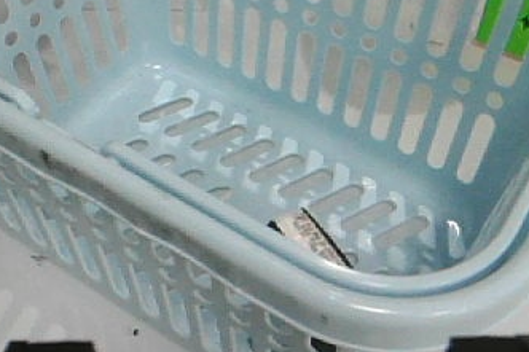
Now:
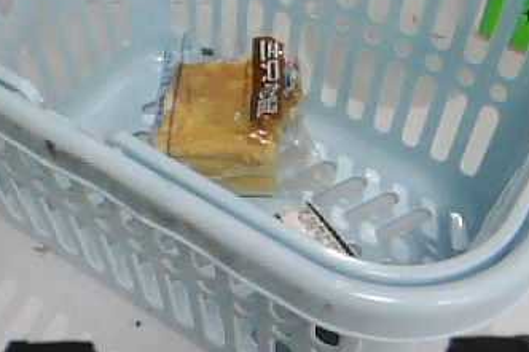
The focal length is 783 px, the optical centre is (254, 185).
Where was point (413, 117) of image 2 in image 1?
[410, 124]
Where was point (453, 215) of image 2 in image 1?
[450, 223]
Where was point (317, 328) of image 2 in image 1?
[313, 339]
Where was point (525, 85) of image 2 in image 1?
[521, 92]
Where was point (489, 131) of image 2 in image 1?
[486, 138]
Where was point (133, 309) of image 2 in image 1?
[130, 318]
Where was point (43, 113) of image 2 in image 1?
[38, 124]
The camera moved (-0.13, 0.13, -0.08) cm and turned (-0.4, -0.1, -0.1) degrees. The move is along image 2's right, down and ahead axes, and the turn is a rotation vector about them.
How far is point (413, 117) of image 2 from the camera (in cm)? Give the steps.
Same point in image 1: (410, 124)
Lens distortion: small
With the camera's turn undone = (410, 124) rotated by (0.4, 0.1, 0.1) degrees = (412, 119)
Shift in y = 119 - 117 = 2 px, too small to triangulate
Depth ≈ 46.0 cm
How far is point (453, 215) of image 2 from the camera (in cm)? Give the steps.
Same point in image 1: (450, 223)
Lens distortion: small
With the camera's turn undone = (450, 223) rotated by (0.4, 0.1, 0.1) degrees = (451, 218)
Shift in y = 218 - 215 = 3 px, too small to triangulate
Depth ≈ 46.3 cm
